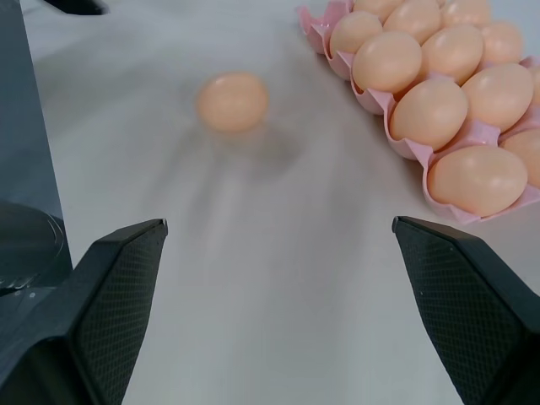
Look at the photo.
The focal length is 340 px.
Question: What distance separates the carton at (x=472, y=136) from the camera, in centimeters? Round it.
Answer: 20cm

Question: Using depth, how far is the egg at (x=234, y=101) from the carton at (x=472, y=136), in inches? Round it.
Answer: 6in

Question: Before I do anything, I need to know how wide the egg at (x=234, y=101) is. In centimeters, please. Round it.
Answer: 5cm

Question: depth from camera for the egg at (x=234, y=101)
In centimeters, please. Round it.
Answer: 22cm

